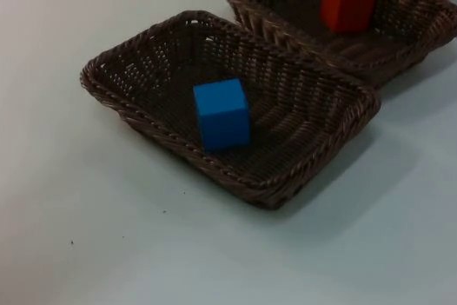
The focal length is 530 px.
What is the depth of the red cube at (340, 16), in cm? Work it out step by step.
Actual size ≈ 6.4 cm
Endpoints: (321, 16), (371, 16)
Size in pixels = 371 - 321 = 50 px
Distance from the camera = focal length × actual size / size in pixels = 530 × 6.4 / 50 = 67.8 cm
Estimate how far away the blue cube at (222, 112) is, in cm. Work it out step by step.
Actual size ≈ 6.7 cm
Endpoints: (217, 82), (229, 147)
Size in pixels = √((229 - 217)² + (147 - 82)²) = 66 px
Distance from the camera = focal length × actual size / size in pixels = 530 × 6.7 / 66 = 53.8 cm
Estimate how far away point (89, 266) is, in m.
0.487
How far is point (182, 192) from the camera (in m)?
0.544
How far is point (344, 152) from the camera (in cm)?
57.5
